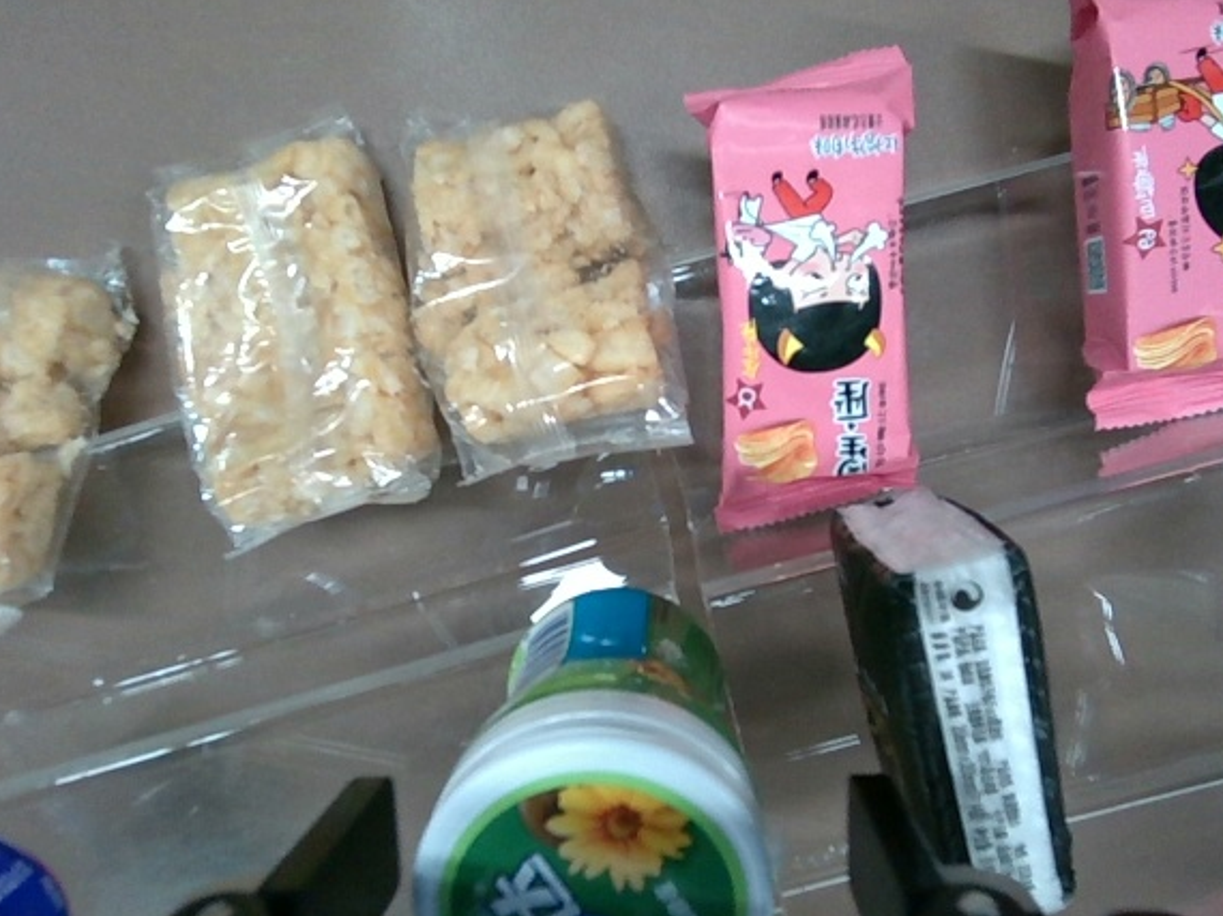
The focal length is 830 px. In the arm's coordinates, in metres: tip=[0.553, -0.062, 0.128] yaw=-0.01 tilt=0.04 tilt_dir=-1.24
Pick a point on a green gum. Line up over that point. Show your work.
Green gum: pixel (597, 859)
Spot straight below the gripper: (629, 789)
Error right in the image ~ -0.003 m
Error up in the image ~ 0.008 m, after correcting for the viewing angle (in raw pixels, the point is below the landing spot)
Image right, in the arm's axes = (cos(yaw), sin(yaw)) = (cos(-0.01), sin(-0.01)) = (1.000, -0.010)
Image up, in the arm's axes = (-sin(yaw), cos(yaw)) = (0.010, 1.000)
Move = error right * image right + error up * image up = -0.003 * (1.000, -0.010) + 0.008 * (0.010, 1.000) = (-0.003, 0.008) m
Target = tip + move = (0.553, -0.062) + (-0.003, 0.008) = (0.550, -0.054) m
Distance to move = sqrt((-0.003)**2 + 0.008**2) = 0.009 m
Lined up before the move (within 0.02 m)? 0.009 < 0.02, so yes
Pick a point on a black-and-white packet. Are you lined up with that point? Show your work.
Black-and-white packet: pixel (962, 700)
Spot straight below the gripper: (629, 789)
Error right in the image ~ 0.060 m
Error up in the image ~ 0.019 m
Image right, in the arm's axes = (cos(yaw), sin(yaw)) = (cos(-0.01), sin(-0.01)) = (1.000, -0.010)
Image up, in the arm's axes = (-sin(yaw), cos(yaw)) = (0.010, 1.000)
Move = error right * image right + error up * image up = 0.060 * (1.000, -0.010) + 0.019 * (0.010, 1.000) = (0.060, 0.018) m
Target = tip + move = (0.553, -0.062) + (0.060, 0.018) = (0.613, -0.044) m
Distance to move = sqrt(0.060**2 + 0.018**2) = 0.063 m
Lined up (within 0.02 m)? 0.063 >= 0.02, so no
